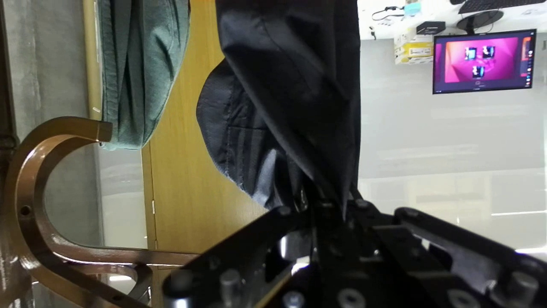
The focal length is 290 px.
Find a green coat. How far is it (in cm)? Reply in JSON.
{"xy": [141, 72], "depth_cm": 38.7}
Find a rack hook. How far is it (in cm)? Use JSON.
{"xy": [64, 128], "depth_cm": 26.1}
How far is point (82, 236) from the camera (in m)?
2.014
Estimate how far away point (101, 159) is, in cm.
218.8
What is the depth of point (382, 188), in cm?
226.8
